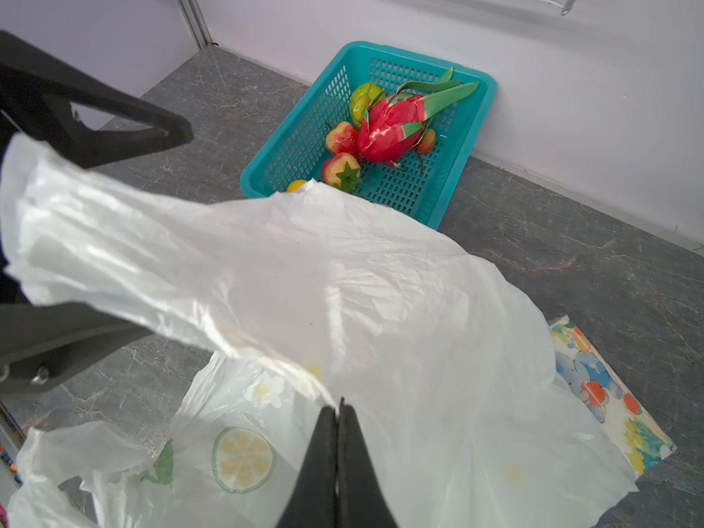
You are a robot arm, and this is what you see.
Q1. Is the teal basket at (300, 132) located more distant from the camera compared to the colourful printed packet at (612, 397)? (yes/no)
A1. Yes.

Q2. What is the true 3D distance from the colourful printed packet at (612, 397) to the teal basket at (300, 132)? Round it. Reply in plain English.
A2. The colourful printed packet at (612, 397) and the teal basket at (300, 132) are 49 centimetres apart.

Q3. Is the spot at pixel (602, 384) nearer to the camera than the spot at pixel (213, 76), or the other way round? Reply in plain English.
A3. Looking at the spot at pixel (213, 76) and the spot at pixel (602, 384), the camera sits closer to the spot at pixel (602, 384).

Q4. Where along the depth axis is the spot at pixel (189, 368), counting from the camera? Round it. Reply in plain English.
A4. From the viewpoint of this photo, the spot at pixel (189, 368) is 39 centimetres away.

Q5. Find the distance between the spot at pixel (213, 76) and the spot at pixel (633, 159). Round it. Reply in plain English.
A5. The 3D distance between the spot at pixel (213, 76) and the spot at pixel (633, 159) comes to 80 centimetres.

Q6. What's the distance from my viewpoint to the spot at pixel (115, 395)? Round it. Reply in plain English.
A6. The camera depth at the spot at pixel (115, 395) is 38 centimetres.

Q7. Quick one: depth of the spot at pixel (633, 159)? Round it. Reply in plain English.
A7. In this image, the depth of the spot at pixel (633, 159) is roughly 44 centimetres.

